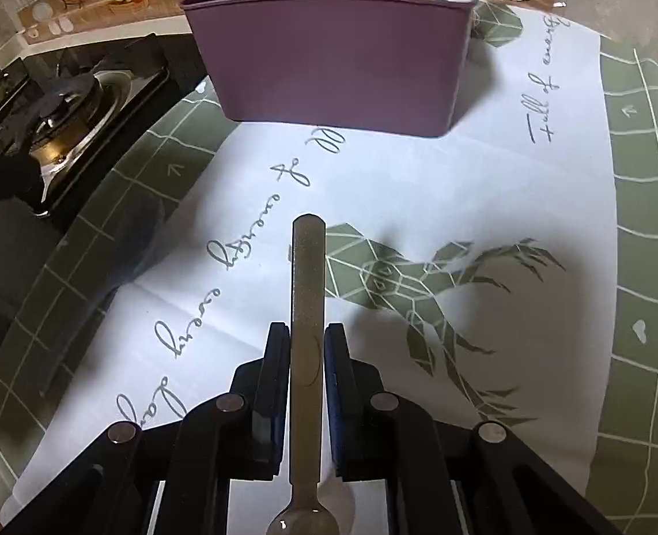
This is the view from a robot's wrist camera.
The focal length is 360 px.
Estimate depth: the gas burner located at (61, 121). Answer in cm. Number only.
24.5
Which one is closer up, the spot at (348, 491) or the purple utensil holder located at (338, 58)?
spot at (348, 491)
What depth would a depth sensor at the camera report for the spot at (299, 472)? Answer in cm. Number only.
10.8
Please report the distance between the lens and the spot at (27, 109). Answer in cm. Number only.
34.9
